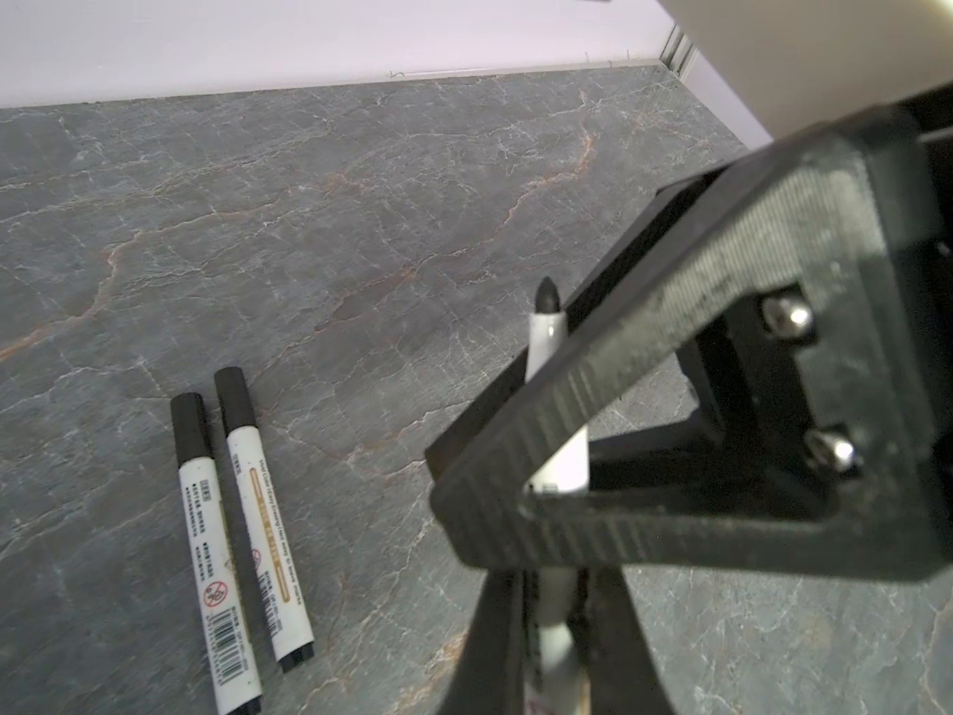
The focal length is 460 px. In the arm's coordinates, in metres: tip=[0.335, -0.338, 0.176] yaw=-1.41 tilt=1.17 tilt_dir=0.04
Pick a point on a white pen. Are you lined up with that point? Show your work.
White pen: at (550, 593)
Going straight down, the gripper lands at: (539, 579)
Offset right in the picture ≈ -0.002 m
Offset up in the picture ≈ -0.004 m
Picture right, in the arm's axes = (cos(yaw), sin(yaw)) = (cos(-1.41), sin(-1.41)) = (0.160, -0.987)
Picture up, in the arm's axes = (-sin(yaw), cos(yaw)) = (0.987, 0.160)
Move = offset right × picture right + offset up × picture up = -0.002 × (0.160, -0.987) + (-0.004) × (0.987, 0.160) = (-0.004, 0.001) m
New position = tip + move = (0.335, -0.338) + (-0.004, 0.001) = (0.331, -0.337) m
Distance to move = √((-0.004)² + 0.001²) = 0.004 m
Lined up (within 0.02 m)? 0.004 < 0.02, so yes
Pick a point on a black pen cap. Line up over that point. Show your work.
Black pen cap: at (231, 385)
Going straight down, the gripper lands at: (539, 579)
Offset right in the picture ≈ -0.123 m
Offset up in the picture ≈ 0.105 m
Picture right, in the arm's axes = (cos(yaw), sin(yaw)) = (cos(-1.41), sin(-1.41)) = (0.160, -0.987)
Picture up, in the arm's axes = (-sin(yaw), cos(yaw)) = (0.987, 0.160)
Move = offset right × picture right + offset up × picture up = -0.123 × (0.160, -0.987) + 0.105 × (0.987, 0.160) = (0.084, 0.138) m
New position = tip + move = (0.335, -0.338) + (0.084, 0.138) = (0.419, -0.200) m
Distance to move = √(0.084² + 0.138²) = 0.162 m
Lined up before the move (within 0.02 m)? 0.162 ≥ 0.02, so no
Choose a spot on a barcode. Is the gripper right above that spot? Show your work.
Barcode: at (222, 624)
Going straight down, the gripper lands at: (539, 579)
Offset right in the picture ≈ -0.091 m
Offset up in the picture ≈ 0.009 m, ignoring height (the point only appears below the landing spot because of the viewpoint)
Picture right, in the arm's axes = (cos(yaw), sin(yaw)) = (cos(-1.41), sin(-1.41)) = (0.160, -0.987)
Picture up, in the arm's axes = (-sin(yaw), cos(yaw)) = (0.987, 0.160)
Move = offset right × picture right + offset up × picture up = -0.091 × (0.160, -0.987) + 0.009 × (0.987, 0.160) = (-0.006, 0.091) m
New position = tip + move = (0.335, -0.338) + (-0.006, 0.091) = (0.329, -0.247) m
Distance to move = √((-0.006)² + 0.091²) = 0.091 m
Lined up (within 0.02 m)? 0.091 ≥ 0.02, so no
